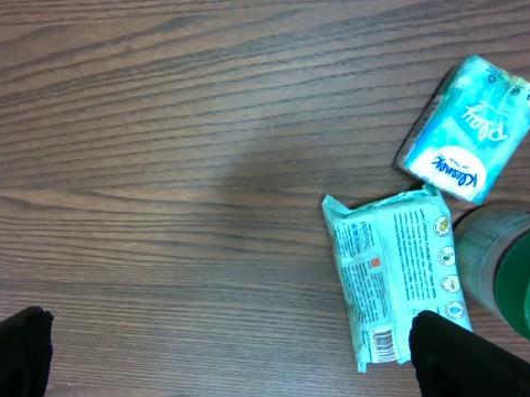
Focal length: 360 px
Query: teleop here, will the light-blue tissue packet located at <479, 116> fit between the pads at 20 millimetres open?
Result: Nope.
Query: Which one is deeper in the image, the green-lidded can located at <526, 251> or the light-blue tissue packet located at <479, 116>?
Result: light-blue tissue packet
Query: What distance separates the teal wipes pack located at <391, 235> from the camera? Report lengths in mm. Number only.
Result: 219
